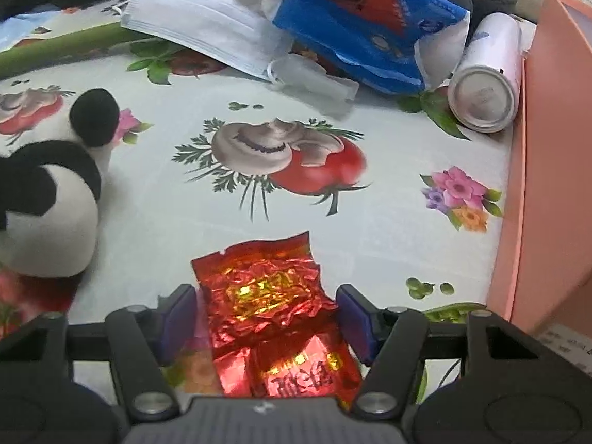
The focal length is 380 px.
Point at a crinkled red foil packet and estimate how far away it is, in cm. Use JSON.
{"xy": [275, 334], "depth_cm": 13.9}
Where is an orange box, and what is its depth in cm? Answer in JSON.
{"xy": [582, 276], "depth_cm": 8.2}
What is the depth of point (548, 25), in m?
0.22
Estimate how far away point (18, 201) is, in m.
0.12
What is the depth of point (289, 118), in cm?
27.3
